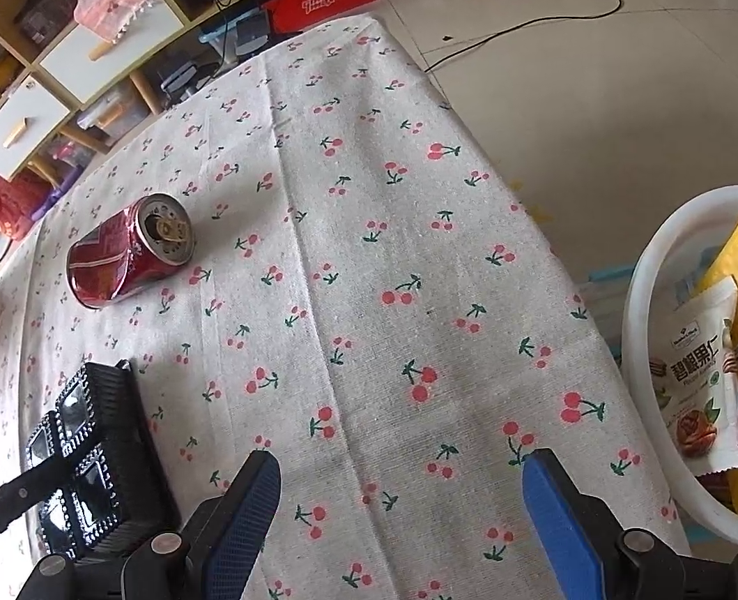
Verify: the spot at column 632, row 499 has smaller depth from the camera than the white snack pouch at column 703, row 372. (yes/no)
Yes.
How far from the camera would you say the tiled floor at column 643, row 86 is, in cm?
56.5 centimetres.
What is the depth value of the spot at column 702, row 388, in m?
0.164 metres.
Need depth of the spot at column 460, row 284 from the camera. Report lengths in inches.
7.4 inches.
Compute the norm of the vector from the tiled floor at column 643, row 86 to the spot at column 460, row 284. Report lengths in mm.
678 millimetres.
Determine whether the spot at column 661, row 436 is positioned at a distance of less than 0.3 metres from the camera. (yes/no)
Yes.
